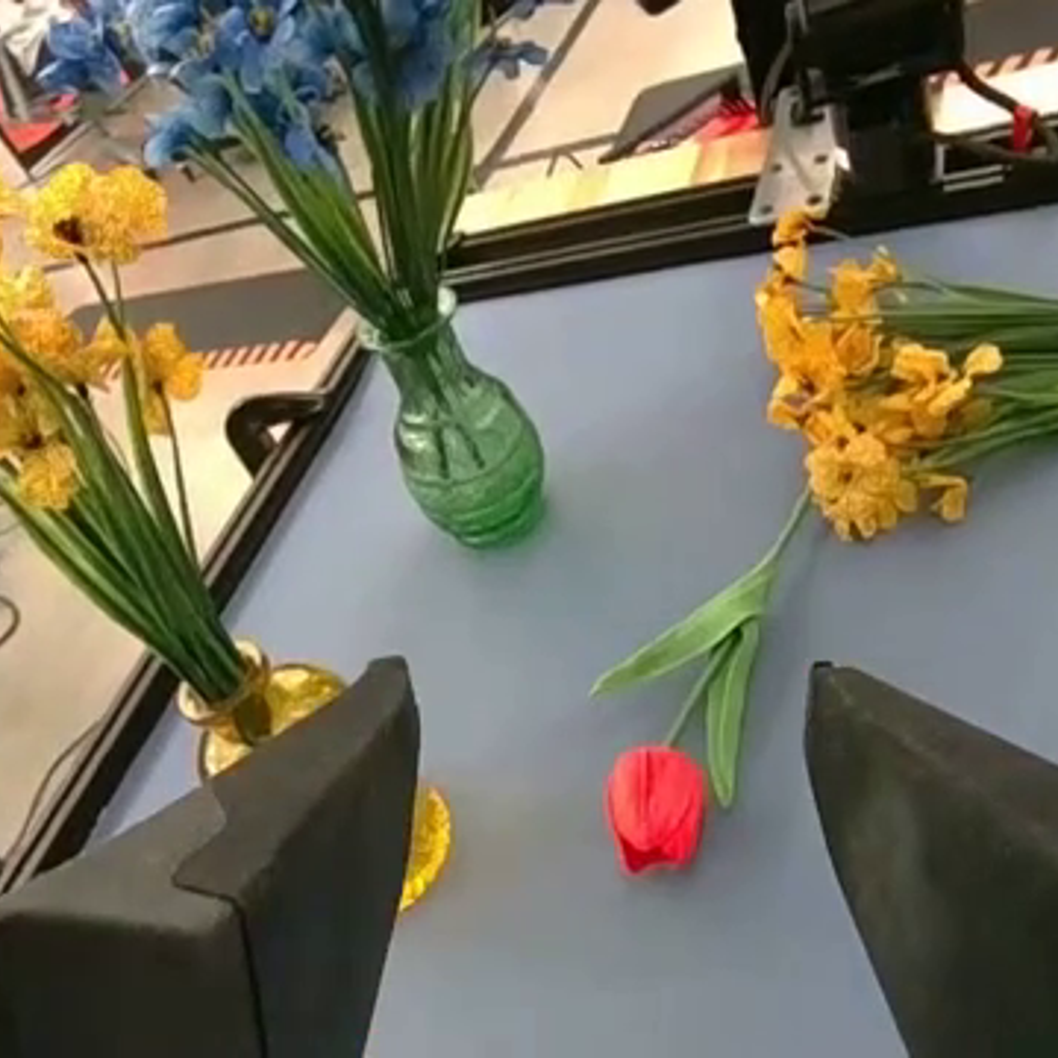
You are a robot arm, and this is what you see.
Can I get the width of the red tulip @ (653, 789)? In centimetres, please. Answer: 3.4 centimetres
